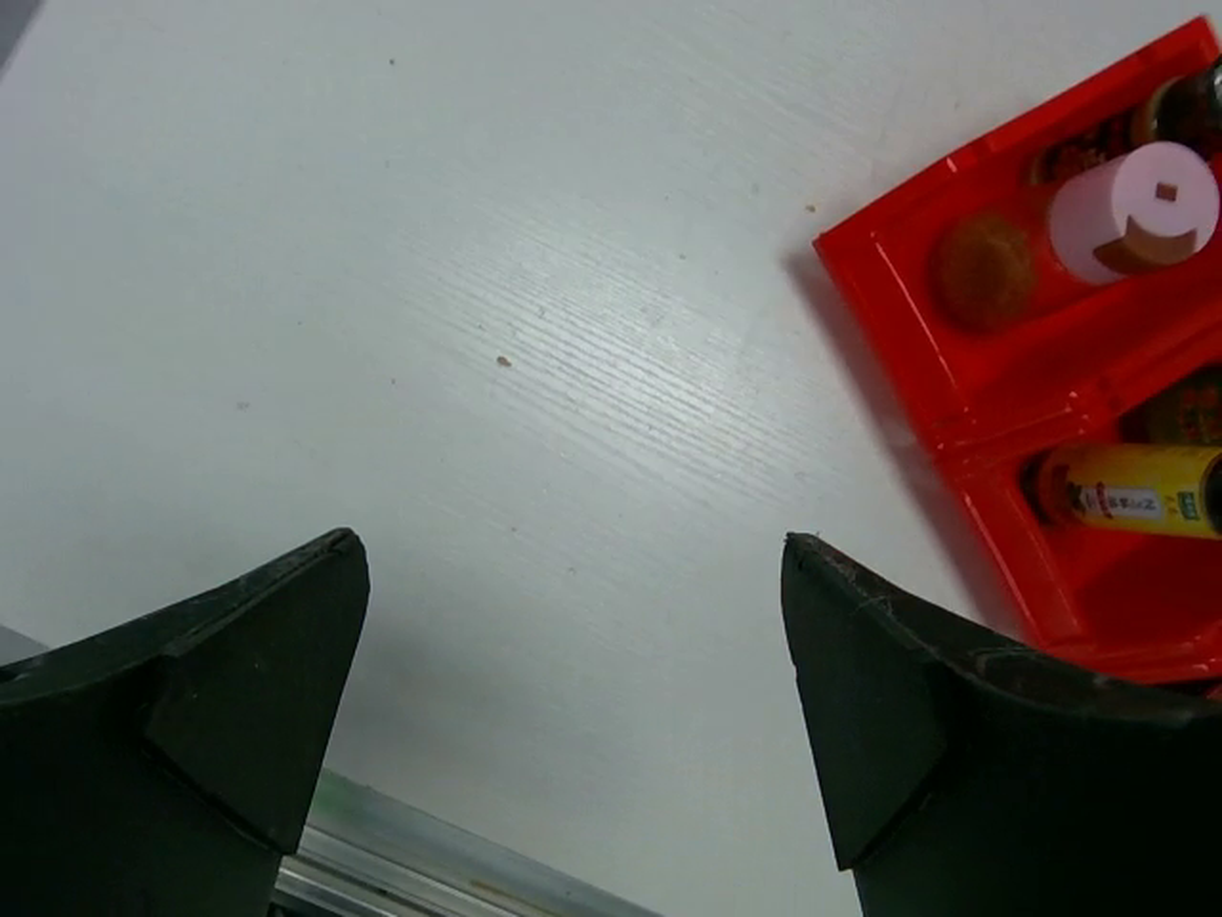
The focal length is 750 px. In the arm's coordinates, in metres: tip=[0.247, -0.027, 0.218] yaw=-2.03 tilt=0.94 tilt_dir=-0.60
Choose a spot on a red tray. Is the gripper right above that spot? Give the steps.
Red tray: at (1117, 602)
Where the gripper would land: (508, 517)
Gap right in the picture ≈ 0.301 m
Gap up in the picture ≈ -0.042 m
Picture right, in the arm's axes = (cos(yaw), sin(yaw)) = (cos(-2.03), sin(-2.03)) = (-0.443, -0.896)
Picture up, in the arm's axes = (-sin(yaw), cos(yaw)) = (0.896, -0.443)
Move = gap right · picture right + gap up · picture up = 0.301 · (-0.443, -0.896) + (-0.042) · (0.896, -0.443) = (-0.171, -0.251) m
New position = tip + move = (0.247, -0.027) + (-0.171, -0.251) = (0.076, -0.278) m
Distance to move = √((-0.171)² + (-0.251)²) = 0.304 m
Lined up (within 0.02 m)? 0.304 ≥ 0.02, so no
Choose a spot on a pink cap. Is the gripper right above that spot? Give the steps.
Pink cap: at (1135, 214)
Where the gripper would land: (508, 517)
Gap right in the picture ≈ 0.226 m
Gap up in the picture ≈ 0.116 m
Picture right, in the arm's axes = (cos(yaw), sin(yaw)) = (cos(-2.03), sin(-2.03)) = (-0.443, -0.896)
Picture up, in the arm's axes = (-sin(yaw), cos(yaw)) = (0.896, -0.443)
Move = gap right · picture right + gap up · picture up = 0.226 · (-0.443, -0.896) + 0.116 · (0.896, -0.443) = (0.004, -0.254) m
New position = tip + move = (0.247, -0.027) + (0.004, -0.254) = (0.251, -0.281) m
Distance to move = √(0.004² + (-0.254)²) = 0.254 m
Lined up (within 0.02 m)? 0.254 ≥ 0.02, so no
